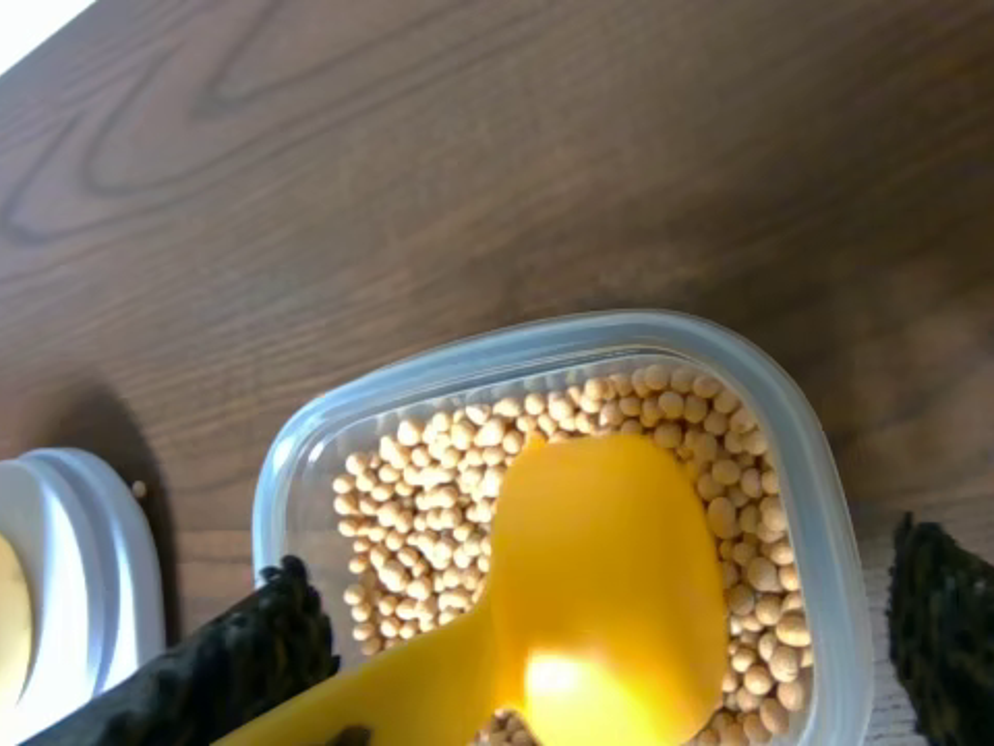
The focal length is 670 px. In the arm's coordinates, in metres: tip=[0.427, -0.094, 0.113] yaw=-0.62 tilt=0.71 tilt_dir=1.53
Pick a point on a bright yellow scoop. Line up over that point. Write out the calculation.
Bright yellow scoop: pixel (587, 672)
Going straight down, the gripper lands at: (643, 589)
Gap right in the image: about -0.007 m
Gap up in the image: about -0.012 m
Image right, in the arm's axes = (cos(yaw), sin(yaw)) = (cos(-0.62), sin(-0.62)) = (0.814, -0.581)
Image up, in the arm's axes = (-sin(yaw), cos(yaw)) = (0.581, 0.814)
Move = gap right * image right + gap up * image up = -0.007 * (0.814, -0.581) + (-0.012) * (0.581, 0.814) = (-0.013, -0.006) m
Goal = tip + move = (0.427, -0.094) + (-0.013, -0.006) = (0.414, -0.100) m
Distance to move = sqrt((-0.013)^2 + (-0.006)^2) = 0.014 m
Lined up to begin with (within 0.02 m)? 0.014 < 0.02, so yes
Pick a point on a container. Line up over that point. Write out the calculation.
Container: pixel (541, 355)
Going straight down, the gripper lands at: (643, 589)
Gap right in the image: about -0.034 m
Gap up in the image: about 0.048 m
Image right, in the arm's axes = (cos(yaw), sin(yaw)) = (cos(-0.62), sin(-0.62)) = (0.814, -0.581)
Image up, in the arm's axes = (-sin(yaw), cos(yaw)) = (0.581, 0.814)
Move = gap right * image right + gap up * image up = -0.034 * (0.814, -0.581) + 0.048 * (0.581, 0.814) = (0.000, 0.059) m
Goal = tip + move = (0.427, -0.094) + (0.000, 0.059) = (0.427, -0.035) m
Distance to move = sqrt(0.000^2 + 0.059^2) = 0.059 m
Lined up to begin with (within 0.02 m)? 0.059 >= 0.02, so no
